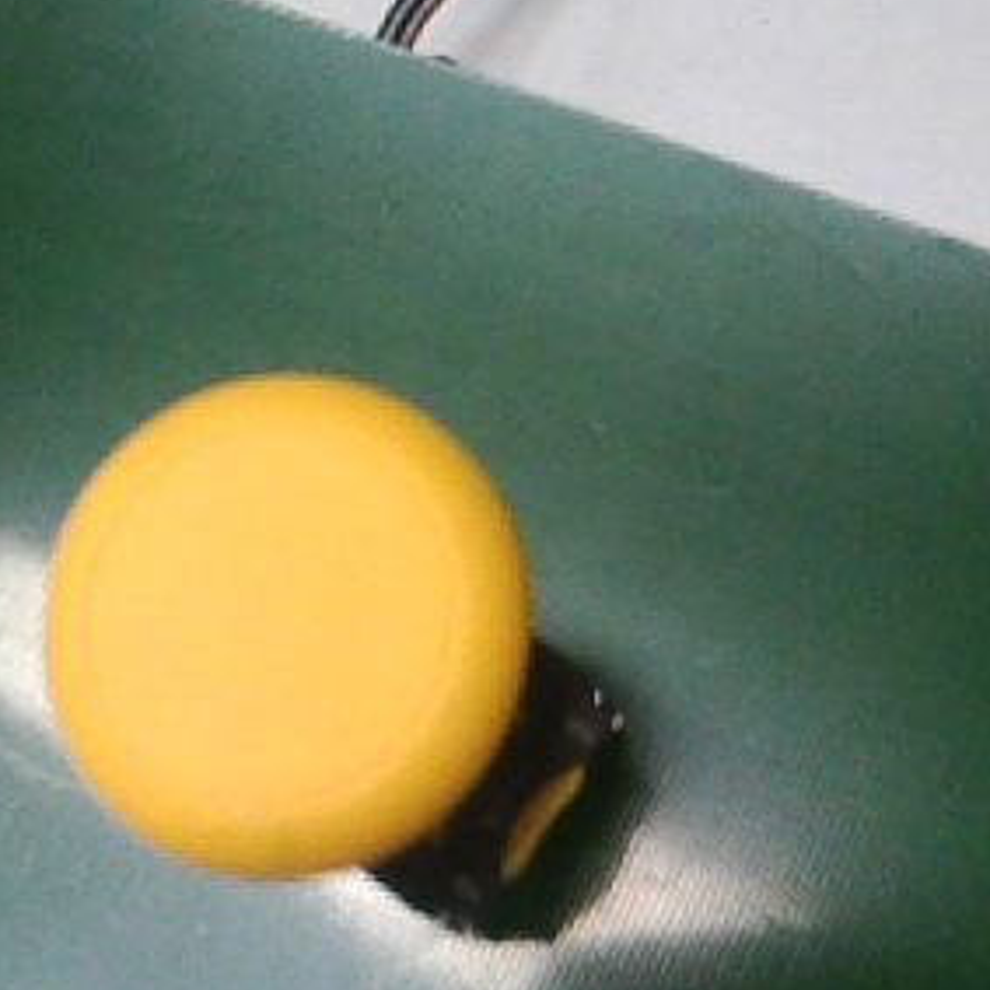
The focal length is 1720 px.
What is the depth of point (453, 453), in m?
0.123
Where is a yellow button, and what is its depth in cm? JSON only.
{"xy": [288, 617], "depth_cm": 12.0}
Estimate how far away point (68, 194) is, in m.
0.222
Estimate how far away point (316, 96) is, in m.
0.218
